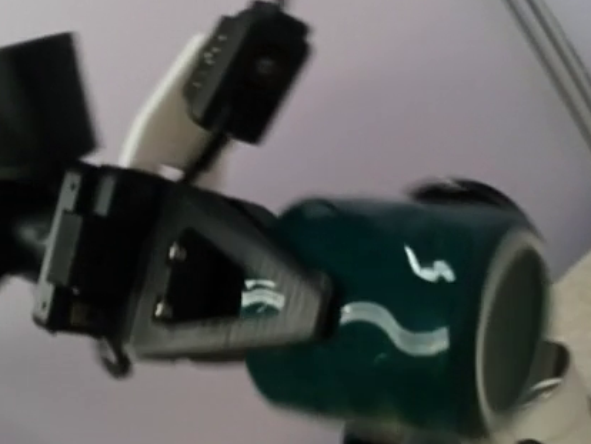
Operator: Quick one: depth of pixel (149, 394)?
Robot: 0.724 m
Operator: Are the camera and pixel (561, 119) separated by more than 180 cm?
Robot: Nope
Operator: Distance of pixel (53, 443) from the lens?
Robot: 0.700 m
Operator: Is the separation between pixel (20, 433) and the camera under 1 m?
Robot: Yep
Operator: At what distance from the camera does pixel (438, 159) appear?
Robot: 0.787 m
